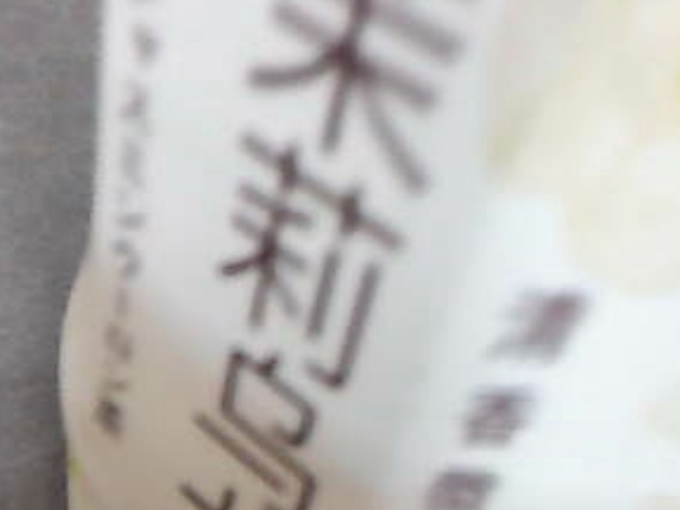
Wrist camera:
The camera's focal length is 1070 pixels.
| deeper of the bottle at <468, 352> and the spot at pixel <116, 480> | the spot at pixel <116, 480> |
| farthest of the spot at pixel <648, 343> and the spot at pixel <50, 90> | the spot at pixel <50, 90> |
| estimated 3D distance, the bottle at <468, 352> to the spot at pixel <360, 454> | 1.1 centimetres |
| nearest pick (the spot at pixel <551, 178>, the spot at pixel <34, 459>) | the spot at pixel <551, 178> |
